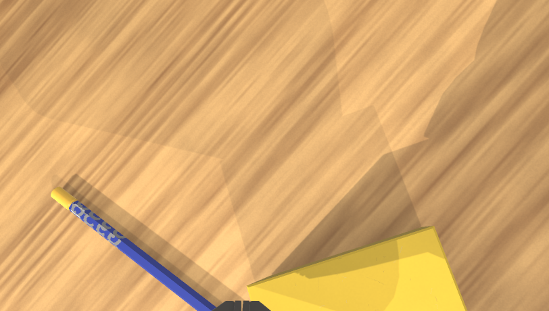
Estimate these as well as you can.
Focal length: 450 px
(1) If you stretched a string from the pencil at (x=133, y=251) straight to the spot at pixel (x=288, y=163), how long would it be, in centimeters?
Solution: ~9.0cm
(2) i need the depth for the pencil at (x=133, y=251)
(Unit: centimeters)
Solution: ~22.9cm
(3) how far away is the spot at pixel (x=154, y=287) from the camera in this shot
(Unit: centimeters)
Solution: ~23.0cm
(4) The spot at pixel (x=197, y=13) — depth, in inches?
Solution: ~9.9in
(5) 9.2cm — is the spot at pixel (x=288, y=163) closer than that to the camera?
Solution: no
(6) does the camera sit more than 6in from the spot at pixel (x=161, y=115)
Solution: yes
